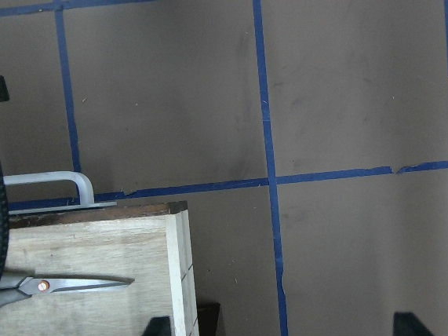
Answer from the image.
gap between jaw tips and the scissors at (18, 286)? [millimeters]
Roughly 298 millimeters
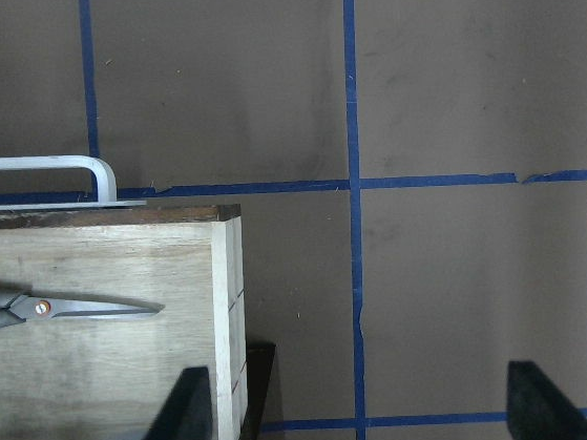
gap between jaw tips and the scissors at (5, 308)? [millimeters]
Roughly 296 millimeters
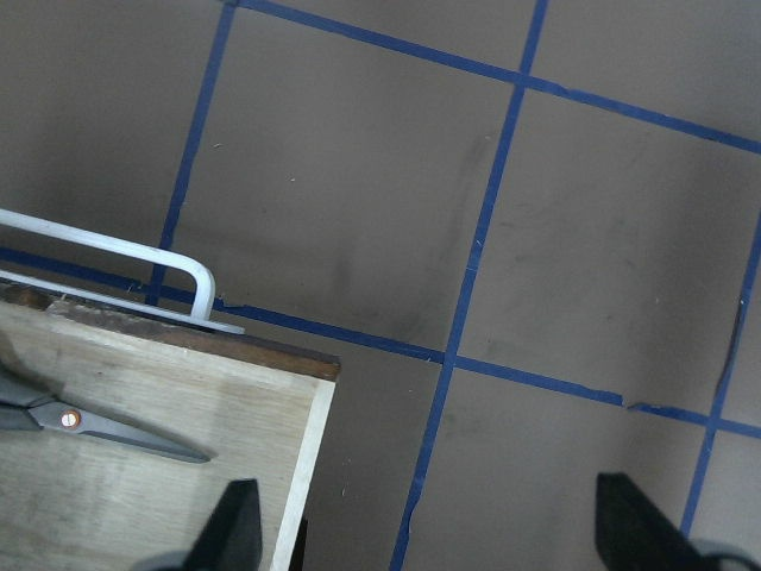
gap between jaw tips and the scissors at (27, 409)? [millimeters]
Roughly 260 millimeters
